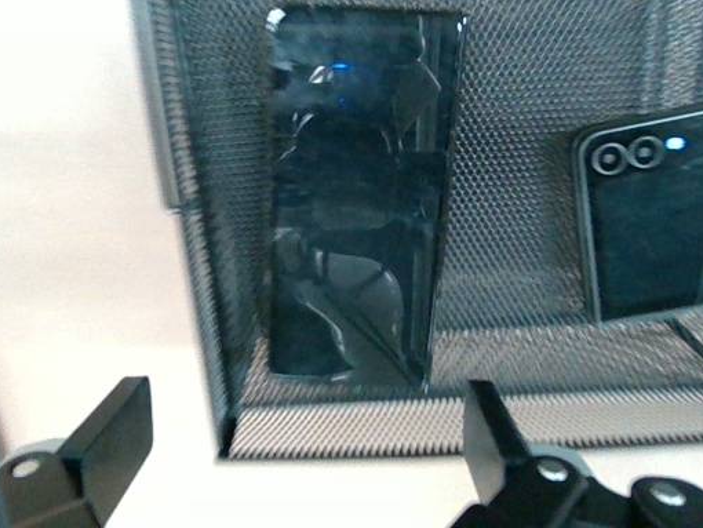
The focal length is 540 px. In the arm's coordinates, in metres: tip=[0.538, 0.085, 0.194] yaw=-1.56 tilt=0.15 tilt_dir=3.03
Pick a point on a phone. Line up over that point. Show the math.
Phone: at (677, 186)
Going straight down, the gripper lands at: (322, 307)
Offset right in the image: about 0.137 m
Offset up in the image: about 0.051 m
Image right, in the arm's axes = (cos(yaw), sin(yaw)) = (cos(-1.56), sin(-1.56)) = (0.011, -1.000)
Image up, in the arm's axes = (-sin(yaw), cos(yaw)) = (1.000, 0.011)
Move = offset right * image right + offset up * image up = 0.137 * (0.011, -1.000) + 0.051 * (1.000, 0.011) = (0.053, -0.136) m
New position = tip + move = (0.538, 0.085) + (0.053, -0.136) = (0.591, -0.051) m
Length of the move = sqrt(0.053^2 + (-0.136)^2) = 0.146 m
Lined up before the move (within 0.02 m)? 0.146 >= 0.02, so no
